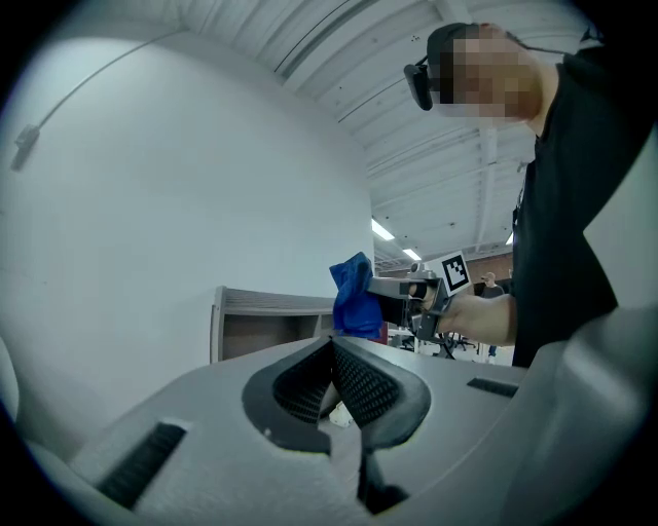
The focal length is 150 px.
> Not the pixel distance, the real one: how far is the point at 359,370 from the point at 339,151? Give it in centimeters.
139.8 cm
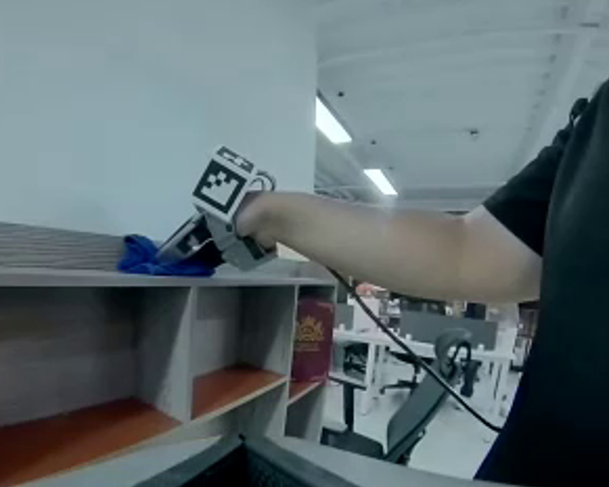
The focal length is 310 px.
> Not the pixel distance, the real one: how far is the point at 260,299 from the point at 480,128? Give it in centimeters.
337.0 cm
